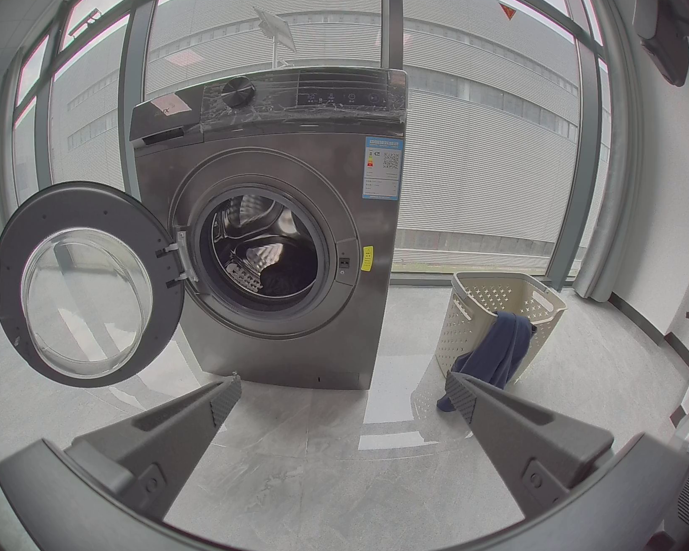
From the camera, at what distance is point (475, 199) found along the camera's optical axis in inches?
45.25

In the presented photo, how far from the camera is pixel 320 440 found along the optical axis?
52.7 centimetres

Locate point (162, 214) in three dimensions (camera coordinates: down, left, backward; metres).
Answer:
(-0.138, 0.420, -0.399)

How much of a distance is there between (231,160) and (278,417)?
688mm

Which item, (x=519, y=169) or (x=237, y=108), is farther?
(x=519, y=169)

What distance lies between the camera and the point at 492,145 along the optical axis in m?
0.990

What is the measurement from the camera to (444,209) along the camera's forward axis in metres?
1.178

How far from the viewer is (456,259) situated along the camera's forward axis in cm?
134.5

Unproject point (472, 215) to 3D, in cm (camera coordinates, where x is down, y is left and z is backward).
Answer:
(-36.5, -78.4, -119.8)

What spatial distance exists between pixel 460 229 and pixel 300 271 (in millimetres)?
1051

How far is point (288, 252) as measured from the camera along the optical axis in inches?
28.71

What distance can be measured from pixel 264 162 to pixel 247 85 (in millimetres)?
145

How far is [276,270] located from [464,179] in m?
1.123

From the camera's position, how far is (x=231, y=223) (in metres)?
0.708

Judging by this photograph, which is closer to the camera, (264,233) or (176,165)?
(176,165)

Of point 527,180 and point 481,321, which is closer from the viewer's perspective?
point 481,321

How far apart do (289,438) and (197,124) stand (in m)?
0.786

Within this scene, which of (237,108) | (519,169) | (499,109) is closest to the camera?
(237,108)

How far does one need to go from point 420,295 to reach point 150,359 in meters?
1.226

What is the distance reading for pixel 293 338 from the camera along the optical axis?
0.553 meters

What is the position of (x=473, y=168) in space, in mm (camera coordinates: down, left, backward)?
(-608, -745, -1060)

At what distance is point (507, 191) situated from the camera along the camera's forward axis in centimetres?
112.3

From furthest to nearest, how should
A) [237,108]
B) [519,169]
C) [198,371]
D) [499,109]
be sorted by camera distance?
[519,169], [499,109], [198,371], [237,108]
